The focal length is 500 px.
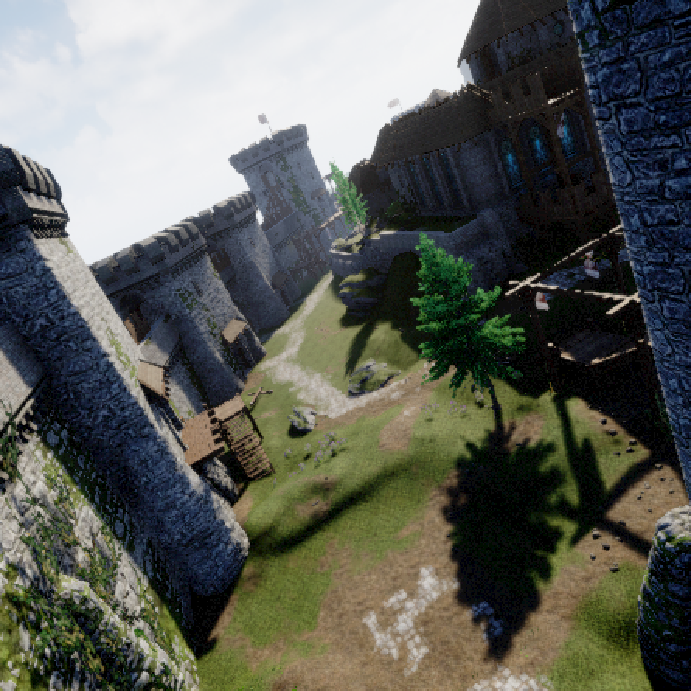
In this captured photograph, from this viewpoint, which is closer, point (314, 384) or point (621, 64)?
point (621, 64)

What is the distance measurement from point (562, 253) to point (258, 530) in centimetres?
2962

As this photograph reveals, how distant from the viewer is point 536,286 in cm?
2443

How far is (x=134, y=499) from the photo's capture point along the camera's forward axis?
2451 cm

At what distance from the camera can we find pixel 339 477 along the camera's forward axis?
96.1 feet

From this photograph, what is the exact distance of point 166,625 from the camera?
837 inches

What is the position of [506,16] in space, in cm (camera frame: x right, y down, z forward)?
(1369, -2808, 4174)

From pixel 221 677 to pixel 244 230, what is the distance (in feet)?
180

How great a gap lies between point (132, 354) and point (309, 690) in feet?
63.3

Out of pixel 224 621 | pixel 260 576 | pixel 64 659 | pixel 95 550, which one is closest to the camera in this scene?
pixel 64 659

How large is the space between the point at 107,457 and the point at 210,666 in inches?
407

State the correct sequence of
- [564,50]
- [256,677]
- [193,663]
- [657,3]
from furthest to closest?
[564,50]
[193,663]
[256,677]
[657,3]

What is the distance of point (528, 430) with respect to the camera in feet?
86.0

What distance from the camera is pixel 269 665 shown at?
20.9 metres

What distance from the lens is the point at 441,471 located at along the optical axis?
26756 millimetres

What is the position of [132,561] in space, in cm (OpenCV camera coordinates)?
(-912, 918, 2130)

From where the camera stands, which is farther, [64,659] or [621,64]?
[64,659]

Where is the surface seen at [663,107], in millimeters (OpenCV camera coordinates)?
(4901, -3680, 7685)

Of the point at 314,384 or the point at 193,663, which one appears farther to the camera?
the point at 314,384

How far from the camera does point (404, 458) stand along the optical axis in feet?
94.7

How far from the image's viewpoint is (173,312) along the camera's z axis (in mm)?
47561

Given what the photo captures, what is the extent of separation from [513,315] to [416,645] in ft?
75.1

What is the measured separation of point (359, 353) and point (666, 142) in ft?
127
